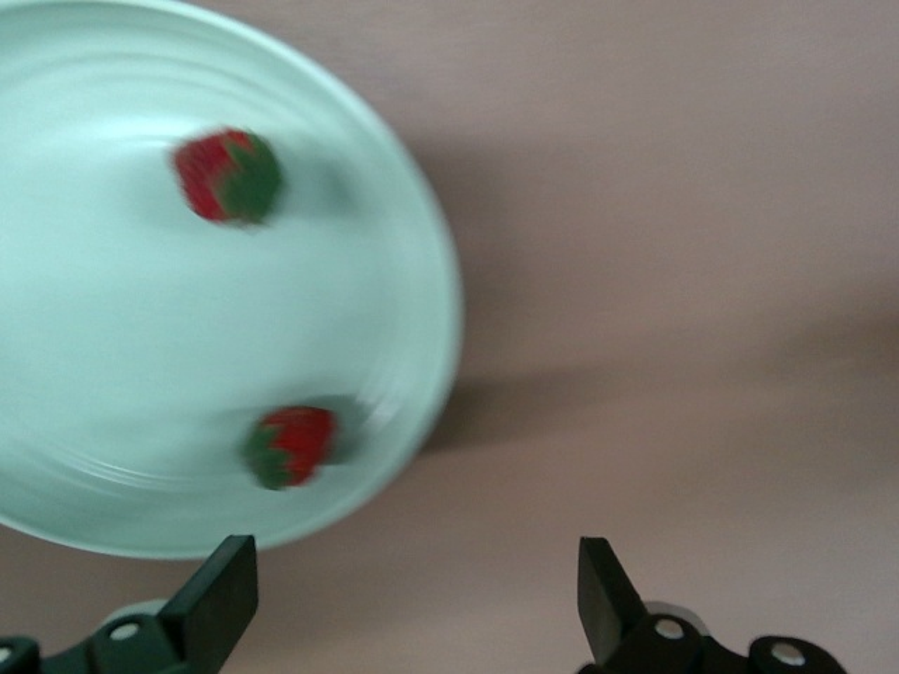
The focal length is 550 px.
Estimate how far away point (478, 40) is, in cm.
19.1
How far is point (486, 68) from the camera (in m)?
0.195
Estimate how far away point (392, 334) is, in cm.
21.3
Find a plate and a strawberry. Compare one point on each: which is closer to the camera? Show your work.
Plate: pixel (160, 326), depth ≈ 20.2 cm
Strawberry: pixel (229, 172), depth ≈ 16.6 cm
Compare the depths: 16.6 < 20.2
Closer: strawberry
